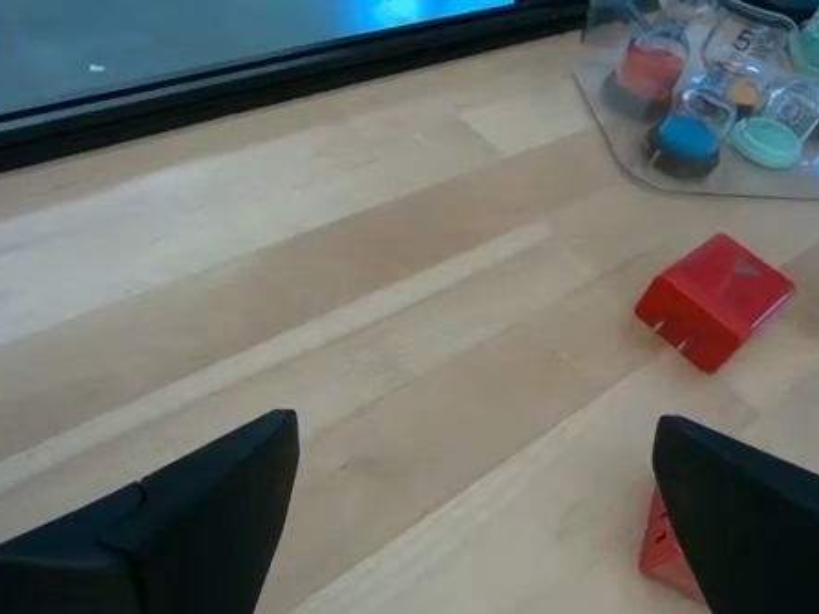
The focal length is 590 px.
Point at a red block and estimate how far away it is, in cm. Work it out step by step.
Pixel: (715, 295)
Opposite edges: (677, 262), (750, 335)
Apparent size = sqrt((750 - 677)**2 + (335 - 262)**2) = 103 px
Physical size ~ 4.5 cm
Distance = focal length * physical size / apparent size = 590 * 4.5 / 103 = 25.8 cm
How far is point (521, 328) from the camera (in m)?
0.264
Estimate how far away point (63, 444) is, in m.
0.199
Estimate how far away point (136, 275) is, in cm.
24.8
